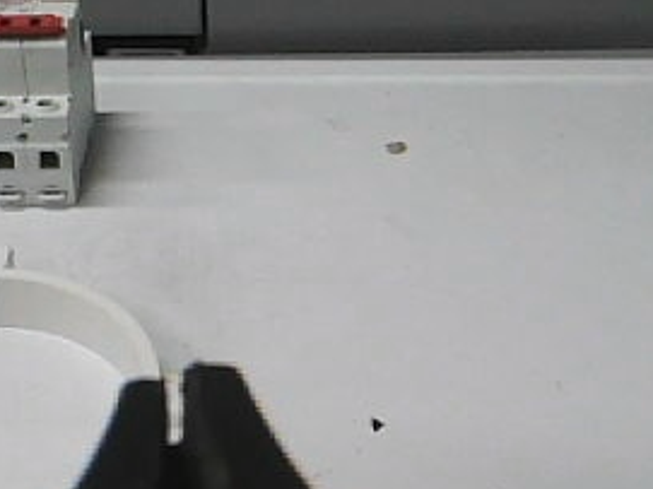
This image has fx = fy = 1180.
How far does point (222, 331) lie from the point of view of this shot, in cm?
40.5 cm.
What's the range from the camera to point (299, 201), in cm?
47.4 cm.
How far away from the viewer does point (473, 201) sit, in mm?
478 mm.
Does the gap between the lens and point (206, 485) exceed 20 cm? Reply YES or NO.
NO.
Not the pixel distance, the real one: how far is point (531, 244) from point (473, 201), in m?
0.034 m.
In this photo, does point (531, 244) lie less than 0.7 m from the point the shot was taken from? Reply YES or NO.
YES.
